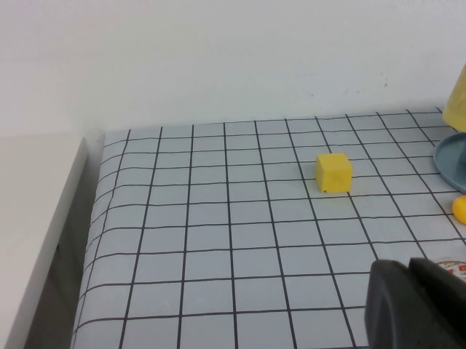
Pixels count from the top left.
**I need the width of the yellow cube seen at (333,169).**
About 4.1 cm

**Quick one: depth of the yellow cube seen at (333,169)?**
About 49.1 cm

